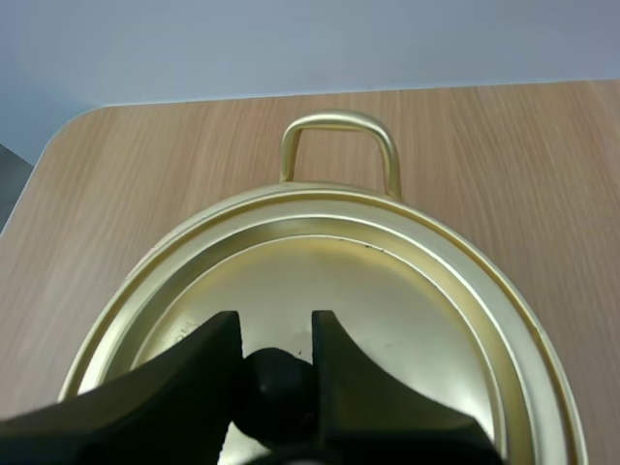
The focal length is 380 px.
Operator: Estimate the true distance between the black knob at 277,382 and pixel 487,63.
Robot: 0.251 meters
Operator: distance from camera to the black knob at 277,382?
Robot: 0.106 meters
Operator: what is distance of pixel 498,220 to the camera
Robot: 0.223 meters
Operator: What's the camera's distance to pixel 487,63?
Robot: 0.254 meters
